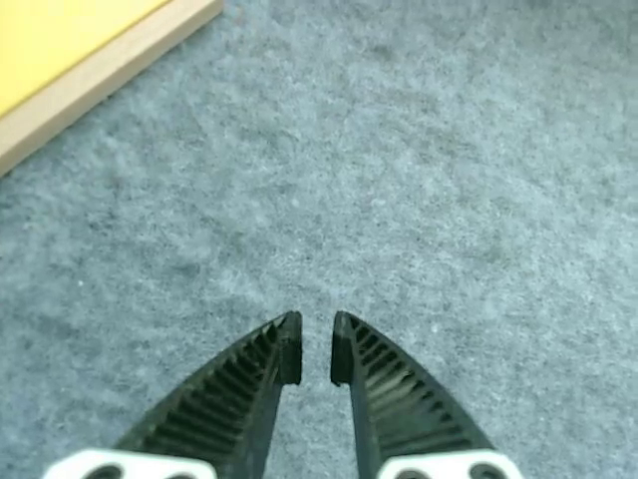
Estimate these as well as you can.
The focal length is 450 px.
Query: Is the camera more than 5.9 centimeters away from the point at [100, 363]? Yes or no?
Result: Yes
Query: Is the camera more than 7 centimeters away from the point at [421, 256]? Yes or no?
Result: Yes
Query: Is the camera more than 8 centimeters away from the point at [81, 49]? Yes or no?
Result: Yes
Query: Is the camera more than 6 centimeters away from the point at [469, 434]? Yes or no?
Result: Yes
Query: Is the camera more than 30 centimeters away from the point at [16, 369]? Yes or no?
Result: No
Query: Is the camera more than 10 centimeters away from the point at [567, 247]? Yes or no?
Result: Yes
